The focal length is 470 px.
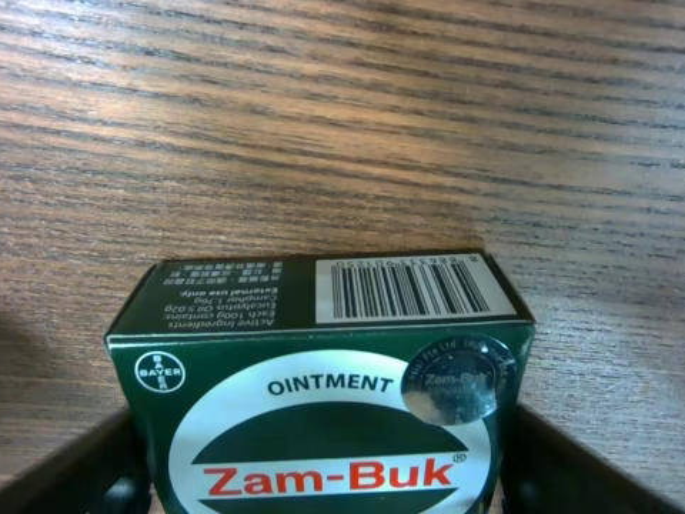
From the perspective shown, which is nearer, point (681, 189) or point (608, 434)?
point (681, 189)

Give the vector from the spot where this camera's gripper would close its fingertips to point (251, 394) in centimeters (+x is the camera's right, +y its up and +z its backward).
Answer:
(-1.1, 1.2, 2.3)

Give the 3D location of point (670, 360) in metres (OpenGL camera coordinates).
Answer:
(0.072, -0.023, -0.103)

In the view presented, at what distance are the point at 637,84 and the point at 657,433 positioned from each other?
0.09 metres

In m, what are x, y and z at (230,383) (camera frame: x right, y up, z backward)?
(-0.017, -0.020, -0.071)

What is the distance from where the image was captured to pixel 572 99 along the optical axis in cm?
7.7

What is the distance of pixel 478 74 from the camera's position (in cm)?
7.5

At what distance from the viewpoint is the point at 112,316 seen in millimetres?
96

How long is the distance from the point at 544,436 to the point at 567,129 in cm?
5.1

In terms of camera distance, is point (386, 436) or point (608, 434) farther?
point (608, 434)

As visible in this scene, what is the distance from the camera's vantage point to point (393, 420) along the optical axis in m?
0.07

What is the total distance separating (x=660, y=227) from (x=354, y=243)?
0.189ft

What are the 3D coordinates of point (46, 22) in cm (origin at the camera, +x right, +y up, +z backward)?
(-4.6, 3.6, -7.0)

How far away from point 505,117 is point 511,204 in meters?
0.02

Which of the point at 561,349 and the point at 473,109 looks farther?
the point at 561,349

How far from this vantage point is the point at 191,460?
3.05 inches

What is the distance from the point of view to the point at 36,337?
9.8 centimetres

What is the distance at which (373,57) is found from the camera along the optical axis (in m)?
0.07

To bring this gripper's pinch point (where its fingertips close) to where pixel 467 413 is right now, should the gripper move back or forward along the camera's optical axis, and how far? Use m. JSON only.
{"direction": "back", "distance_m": 0.020}

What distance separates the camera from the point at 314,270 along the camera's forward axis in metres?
0.08

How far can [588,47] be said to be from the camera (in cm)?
7.3

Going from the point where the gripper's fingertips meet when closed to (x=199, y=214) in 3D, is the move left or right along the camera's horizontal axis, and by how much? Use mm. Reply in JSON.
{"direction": "left", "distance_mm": 23}

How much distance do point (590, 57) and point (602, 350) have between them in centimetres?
6.2

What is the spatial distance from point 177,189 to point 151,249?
0.046ft

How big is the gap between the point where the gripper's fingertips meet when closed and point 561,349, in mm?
53
